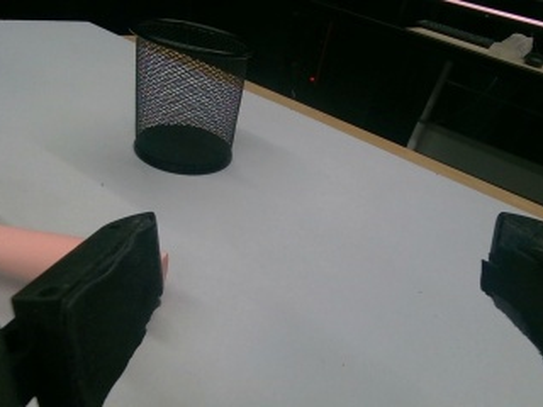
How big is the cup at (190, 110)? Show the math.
True span ≈ 12.6 cm
Edges: (190, 22), (190, 173)
Span in the image = 173 - 22 = 151 px
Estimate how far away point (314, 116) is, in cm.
54.7
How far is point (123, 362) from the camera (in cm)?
7.1
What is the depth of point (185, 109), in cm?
26.7
